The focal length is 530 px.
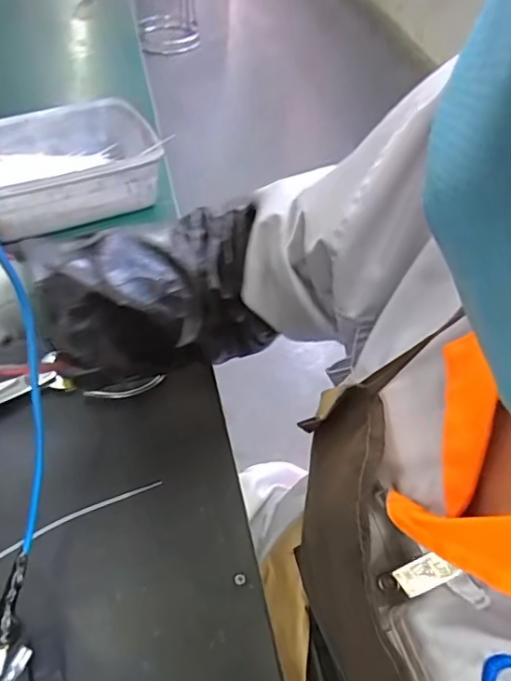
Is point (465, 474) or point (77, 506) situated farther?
point (77, 506)

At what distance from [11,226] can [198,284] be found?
11.93 inches

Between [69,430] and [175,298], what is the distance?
13.7cm

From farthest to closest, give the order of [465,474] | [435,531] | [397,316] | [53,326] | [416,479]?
[53,326] → [397,316] → [416,479] → [465,474] → [435,531]

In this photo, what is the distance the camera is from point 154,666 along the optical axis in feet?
0.997

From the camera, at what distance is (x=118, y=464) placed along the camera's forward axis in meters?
0.403

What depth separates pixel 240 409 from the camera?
1286 millimetres

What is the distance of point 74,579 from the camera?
13.40 inches

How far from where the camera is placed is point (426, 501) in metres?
0.244

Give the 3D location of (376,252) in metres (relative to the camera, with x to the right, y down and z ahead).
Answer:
(0.058, -0.041, 0.304)

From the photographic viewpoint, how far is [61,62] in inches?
51.34

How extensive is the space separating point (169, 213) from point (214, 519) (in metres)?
0.441

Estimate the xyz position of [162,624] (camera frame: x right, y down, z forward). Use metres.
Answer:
(-0.064, 0.195, 0.326)

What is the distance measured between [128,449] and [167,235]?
0.549 ft

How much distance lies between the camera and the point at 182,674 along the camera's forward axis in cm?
30.3

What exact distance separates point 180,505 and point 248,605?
93 millimetres

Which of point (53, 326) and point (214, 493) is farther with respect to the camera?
point (214, 493)

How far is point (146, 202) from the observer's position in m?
0.667

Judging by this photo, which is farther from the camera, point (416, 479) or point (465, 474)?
point (416, 479)

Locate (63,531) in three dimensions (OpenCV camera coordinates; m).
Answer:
(-0.146, 0.145, 0.362)

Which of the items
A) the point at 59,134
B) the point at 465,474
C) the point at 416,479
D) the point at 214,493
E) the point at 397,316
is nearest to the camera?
the point at 465,474

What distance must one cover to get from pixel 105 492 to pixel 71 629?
4.19 inches

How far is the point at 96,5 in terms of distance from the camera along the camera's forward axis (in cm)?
116.0
